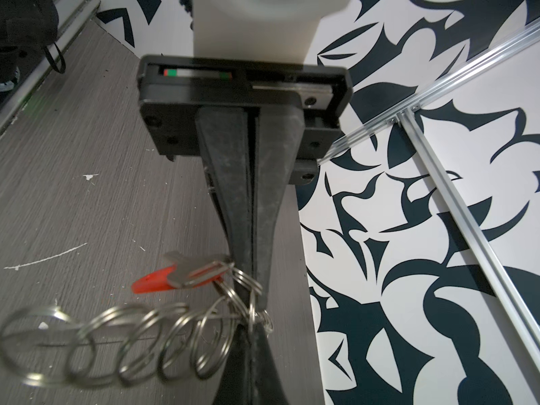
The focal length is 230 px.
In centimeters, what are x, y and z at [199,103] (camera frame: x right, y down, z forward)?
(-3.0, -3.8, 9.2)

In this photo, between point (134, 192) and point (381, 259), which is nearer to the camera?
point (134, 192)

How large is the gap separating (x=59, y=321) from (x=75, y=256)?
0.072 meters

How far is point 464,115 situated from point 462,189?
0.200 meters

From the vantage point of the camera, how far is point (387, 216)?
67.4 cm

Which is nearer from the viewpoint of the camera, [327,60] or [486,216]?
[486,216]

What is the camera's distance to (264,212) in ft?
0.303

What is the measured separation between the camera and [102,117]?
0.370 metres

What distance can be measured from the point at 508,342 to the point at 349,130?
0.618 m

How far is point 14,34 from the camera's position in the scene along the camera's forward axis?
21.0 centimetres

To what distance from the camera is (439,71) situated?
67.7 centimetres

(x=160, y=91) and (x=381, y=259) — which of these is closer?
(x=160, y=91)

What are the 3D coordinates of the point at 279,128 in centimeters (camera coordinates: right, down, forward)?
(0.3, -2.9, 9.5)

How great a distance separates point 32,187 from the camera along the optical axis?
0.859 ft

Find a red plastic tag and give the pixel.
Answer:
(151, 281)

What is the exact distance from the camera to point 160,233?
378 millimetres

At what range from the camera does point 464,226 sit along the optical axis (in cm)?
53.3
